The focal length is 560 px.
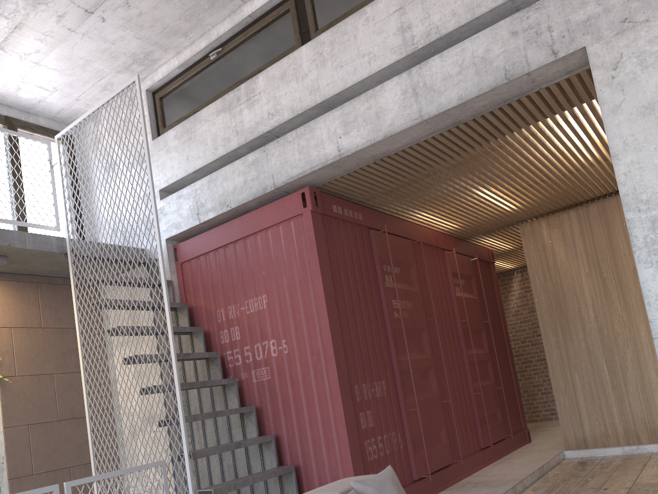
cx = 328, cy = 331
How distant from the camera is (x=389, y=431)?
18.0ft

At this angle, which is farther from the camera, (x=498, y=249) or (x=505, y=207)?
(x=498, y=249)

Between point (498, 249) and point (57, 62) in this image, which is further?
point (498, 249)

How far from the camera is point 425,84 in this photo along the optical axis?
170 inches

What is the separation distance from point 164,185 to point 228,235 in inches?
42.3

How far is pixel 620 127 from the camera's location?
354 centimetres

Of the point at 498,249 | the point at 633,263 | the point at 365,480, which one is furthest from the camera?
the point at 498,249

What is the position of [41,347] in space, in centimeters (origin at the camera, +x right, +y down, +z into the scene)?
(-305, 16, 598)

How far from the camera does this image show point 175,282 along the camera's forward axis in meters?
6.11

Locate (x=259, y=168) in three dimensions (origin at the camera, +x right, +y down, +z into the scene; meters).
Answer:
(-0.66, -1.54, 5.32)

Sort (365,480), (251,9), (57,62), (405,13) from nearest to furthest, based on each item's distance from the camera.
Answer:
(365,480)
(405,13)
(251,9)
(57,62)

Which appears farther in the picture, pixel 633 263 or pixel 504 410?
pixel 504 410

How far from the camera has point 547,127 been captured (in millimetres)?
4843

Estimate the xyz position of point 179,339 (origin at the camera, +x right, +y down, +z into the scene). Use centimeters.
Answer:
(-158, 8, 597)

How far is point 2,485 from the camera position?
5525 millimetres

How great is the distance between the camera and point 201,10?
213 inches

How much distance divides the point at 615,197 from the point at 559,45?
12.9 feet

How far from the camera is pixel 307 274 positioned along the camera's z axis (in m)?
5.14

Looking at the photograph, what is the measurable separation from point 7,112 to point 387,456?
568 centimetres

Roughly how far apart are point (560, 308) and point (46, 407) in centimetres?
632

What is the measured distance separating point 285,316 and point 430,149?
1.98 meters

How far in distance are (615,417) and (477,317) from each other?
2.15 m

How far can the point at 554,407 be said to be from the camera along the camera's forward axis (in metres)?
11.3
